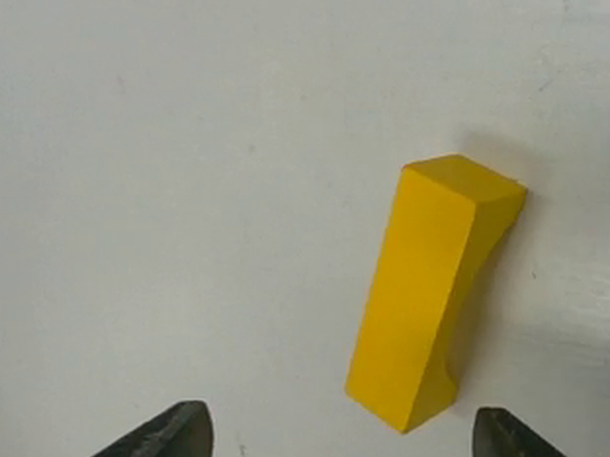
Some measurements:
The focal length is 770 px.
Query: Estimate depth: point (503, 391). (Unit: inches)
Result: 8.7
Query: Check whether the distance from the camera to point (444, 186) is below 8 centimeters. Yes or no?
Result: No.
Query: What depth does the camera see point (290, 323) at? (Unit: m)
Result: 0.280
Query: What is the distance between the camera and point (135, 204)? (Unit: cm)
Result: 33.1
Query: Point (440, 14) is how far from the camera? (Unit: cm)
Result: 21.4
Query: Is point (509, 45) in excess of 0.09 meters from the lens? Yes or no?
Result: Yes.
